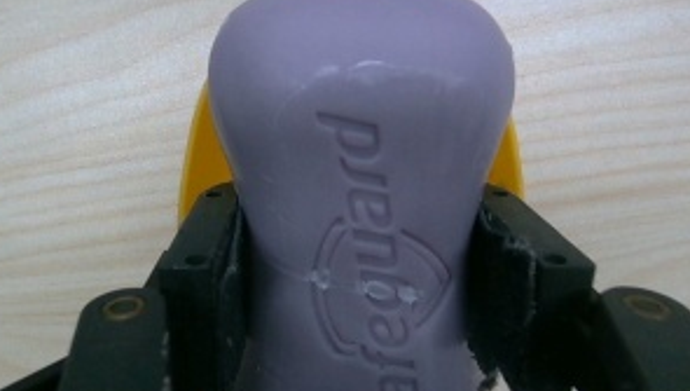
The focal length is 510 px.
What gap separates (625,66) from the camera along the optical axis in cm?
17.5

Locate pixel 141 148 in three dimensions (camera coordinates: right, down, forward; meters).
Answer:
(-0.068, -0.016, 0.164)

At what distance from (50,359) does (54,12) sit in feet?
0.381

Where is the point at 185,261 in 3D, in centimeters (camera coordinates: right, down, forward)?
(-2.3, 0.9, 7.1)

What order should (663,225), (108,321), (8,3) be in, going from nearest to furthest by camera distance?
(108,321), (8,3), (663,225)

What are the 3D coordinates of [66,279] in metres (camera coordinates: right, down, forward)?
(-0.094, 0.028, 0.165)

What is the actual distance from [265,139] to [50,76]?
131 mm

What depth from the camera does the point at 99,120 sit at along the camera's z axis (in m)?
0.163

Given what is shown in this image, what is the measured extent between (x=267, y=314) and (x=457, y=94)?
0.043m

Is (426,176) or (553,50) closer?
(426,176)

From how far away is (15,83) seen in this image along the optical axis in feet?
0.525

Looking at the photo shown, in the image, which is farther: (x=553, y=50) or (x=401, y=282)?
(x=553, y=50)

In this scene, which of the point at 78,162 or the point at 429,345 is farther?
the point at 78,162

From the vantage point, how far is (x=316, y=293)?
7.3 centimetres

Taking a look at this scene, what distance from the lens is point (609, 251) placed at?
17.8cm

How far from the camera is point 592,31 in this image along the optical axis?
0.569 ft

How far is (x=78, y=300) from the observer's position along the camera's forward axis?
166 mm

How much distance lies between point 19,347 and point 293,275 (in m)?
0.143

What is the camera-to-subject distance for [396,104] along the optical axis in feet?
0.215

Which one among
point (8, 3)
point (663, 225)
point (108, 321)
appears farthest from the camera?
point (663, 225)

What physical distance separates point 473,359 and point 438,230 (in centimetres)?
2.7

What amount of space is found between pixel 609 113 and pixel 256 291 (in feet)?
0.478

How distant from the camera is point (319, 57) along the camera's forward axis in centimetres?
6.5
